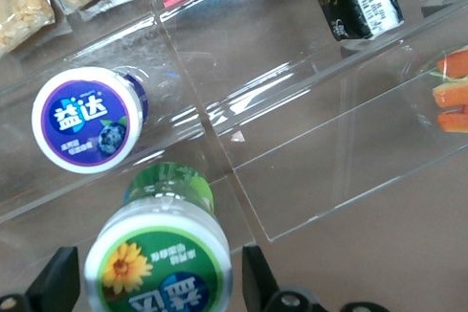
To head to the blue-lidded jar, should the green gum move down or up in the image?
up

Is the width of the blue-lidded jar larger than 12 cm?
no

